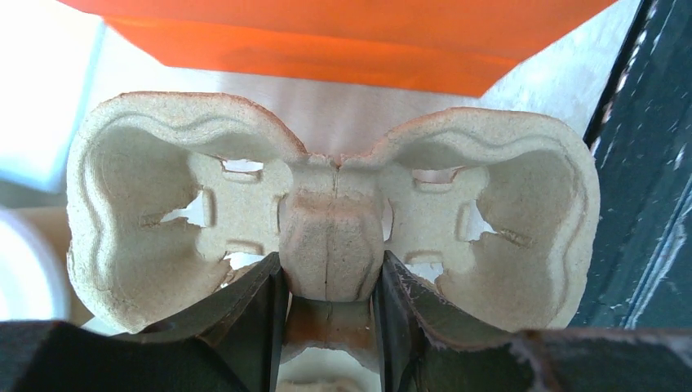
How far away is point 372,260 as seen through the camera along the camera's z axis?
0.394ft

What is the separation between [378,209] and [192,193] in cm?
8.7

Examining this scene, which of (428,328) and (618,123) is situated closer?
(428,328)

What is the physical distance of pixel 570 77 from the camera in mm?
211

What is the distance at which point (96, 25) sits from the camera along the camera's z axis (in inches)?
8.92

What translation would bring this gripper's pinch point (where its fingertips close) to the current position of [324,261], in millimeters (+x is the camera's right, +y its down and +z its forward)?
(-1, -4, -29)

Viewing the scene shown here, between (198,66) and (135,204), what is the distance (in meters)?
0.119

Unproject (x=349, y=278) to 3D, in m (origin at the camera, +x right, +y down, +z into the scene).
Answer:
(-0.001, 0.027, 0.121)

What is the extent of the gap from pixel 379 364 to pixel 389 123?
0.146 meters

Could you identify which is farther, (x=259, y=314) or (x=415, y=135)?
(x=415, y=135)

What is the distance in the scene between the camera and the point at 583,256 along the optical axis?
0.437ft

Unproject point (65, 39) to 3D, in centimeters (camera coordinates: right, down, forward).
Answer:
(-18.5, -10.4, 22.5)

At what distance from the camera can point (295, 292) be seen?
0.125m

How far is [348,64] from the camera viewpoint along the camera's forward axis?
0.187 meters

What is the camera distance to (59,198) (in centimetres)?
24.3

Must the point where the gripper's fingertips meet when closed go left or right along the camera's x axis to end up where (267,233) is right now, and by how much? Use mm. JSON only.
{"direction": "left", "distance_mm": 30}

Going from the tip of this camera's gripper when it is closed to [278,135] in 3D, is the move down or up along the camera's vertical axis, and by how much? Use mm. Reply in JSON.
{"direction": "up", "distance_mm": 45}

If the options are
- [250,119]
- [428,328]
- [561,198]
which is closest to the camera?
[428,328]

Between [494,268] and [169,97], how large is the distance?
0.148 meters

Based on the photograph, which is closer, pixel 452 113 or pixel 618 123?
pixel 452 113

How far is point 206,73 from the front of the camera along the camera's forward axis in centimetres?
22.8

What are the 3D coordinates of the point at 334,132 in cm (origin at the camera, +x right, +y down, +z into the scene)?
(-1.1, -4.3, 22.6)

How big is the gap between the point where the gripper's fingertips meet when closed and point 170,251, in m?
0.071

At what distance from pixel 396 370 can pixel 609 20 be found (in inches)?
9.32

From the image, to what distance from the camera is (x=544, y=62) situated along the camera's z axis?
0.210 m

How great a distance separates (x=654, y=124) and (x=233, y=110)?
0.785ft

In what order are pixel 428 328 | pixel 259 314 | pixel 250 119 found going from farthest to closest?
1. pixel 250 119
2. pixel 259 314
3. pixel 428 328
